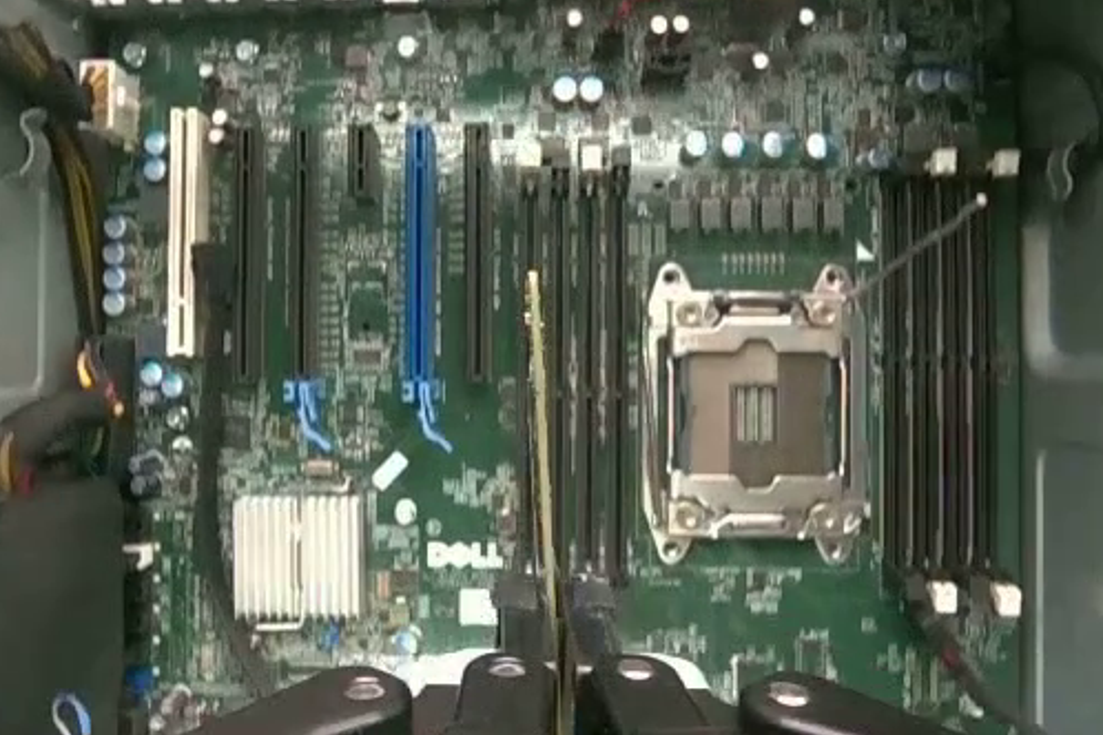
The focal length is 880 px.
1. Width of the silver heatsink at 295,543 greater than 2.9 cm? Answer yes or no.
yes
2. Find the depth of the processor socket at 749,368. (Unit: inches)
11.9 in from the camera.
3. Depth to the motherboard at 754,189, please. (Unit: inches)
Looks like 12.0 in.
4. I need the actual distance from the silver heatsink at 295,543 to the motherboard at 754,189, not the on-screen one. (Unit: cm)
Estimated: 20.3 cm.
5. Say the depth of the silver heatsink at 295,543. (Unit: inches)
Estimated at 12.0 in.
